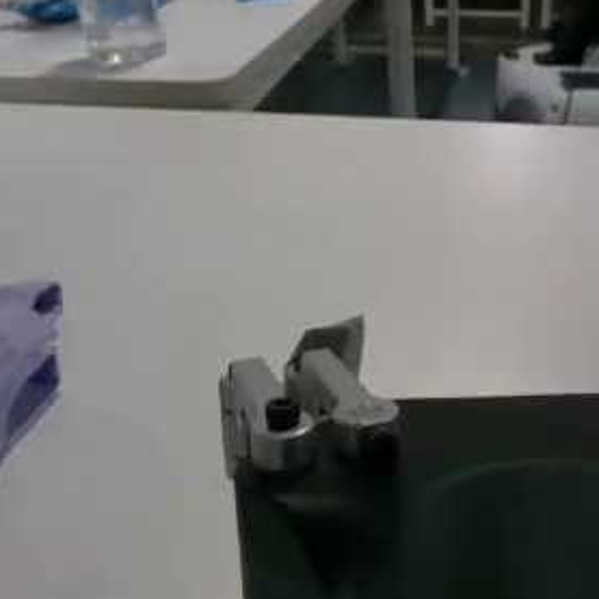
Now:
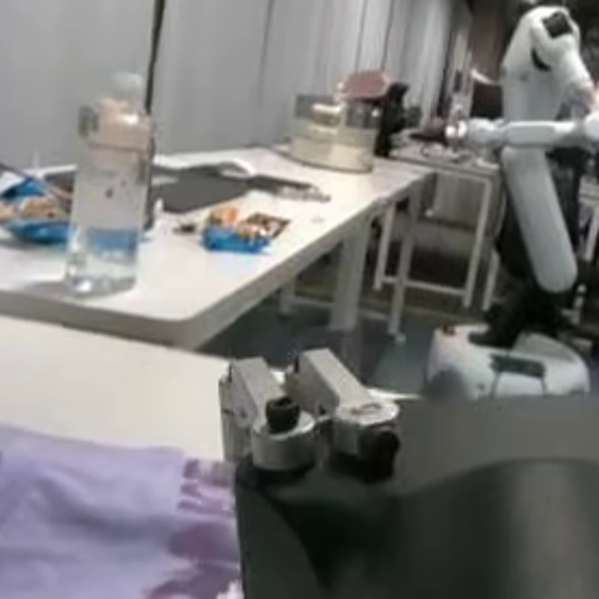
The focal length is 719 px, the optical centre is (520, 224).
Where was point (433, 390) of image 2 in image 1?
[506, 114]
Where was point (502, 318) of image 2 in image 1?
[565, 35]
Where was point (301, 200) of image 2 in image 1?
out of view
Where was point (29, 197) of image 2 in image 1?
out of view
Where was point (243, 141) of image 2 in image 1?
out of view
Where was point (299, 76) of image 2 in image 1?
out of view
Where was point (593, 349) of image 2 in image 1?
out of view
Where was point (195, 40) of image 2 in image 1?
out of view
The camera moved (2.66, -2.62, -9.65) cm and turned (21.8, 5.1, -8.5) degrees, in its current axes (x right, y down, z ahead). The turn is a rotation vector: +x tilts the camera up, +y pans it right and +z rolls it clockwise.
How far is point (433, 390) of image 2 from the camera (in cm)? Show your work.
In image 1: (506, 114)
Lens distortion: small
Without the rotation = (506, 114) rotated by (-21.8, -5.1, 8.5) degrees = (436, 385)
Shift in y = 385 - 390 = -5 px, too small to triangulate
Depth by eye ≈ 237.3 cm
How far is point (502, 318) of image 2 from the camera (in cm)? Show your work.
In image 1: (565, 35)
Lens distortion: small
Without the rotation = (565, 35) rotated by (-21.8, -5.1, 8.5) degrees = (507, 316)
Shift in x = 507 - 502 = 5 px, too small to triangulate
Depth by eye ≈ 254.6 cm
